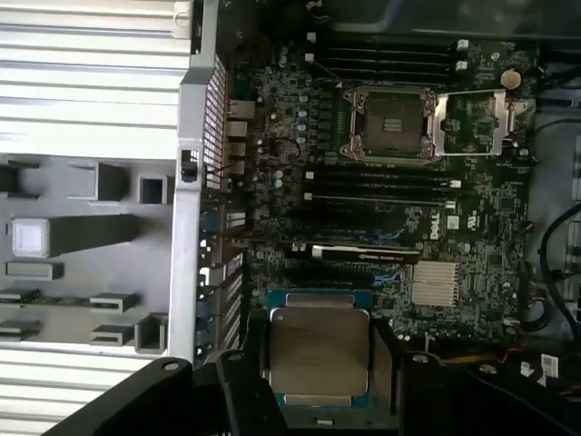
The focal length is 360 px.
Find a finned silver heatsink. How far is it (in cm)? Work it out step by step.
Pixel: (434, 283)
Edges: (412, 282), (457, 285)
Size in the image = √((457 - 412)² + (285 - 282)²) = 45 px
Actual size ≈ 4.6 cm
Depth = focal length × actual size / size in the image = 360 × 4.6 / 45 = 36.8 cm
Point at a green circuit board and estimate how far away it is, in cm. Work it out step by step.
Pixel: (465, 231)
Edges: (243, 186), (527, 192)
Size in the image = √((527 - 243)² + (192 - 186)²) = 284 px
Actual size ≈ 29.0 cm
Depth = focal length × actual size / size in the image = 360 × 29.0 / 284 = 36.8 cm
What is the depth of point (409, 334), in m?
0.370
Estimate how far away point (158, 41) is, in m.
0.389
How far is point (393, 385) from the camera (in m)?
0.120
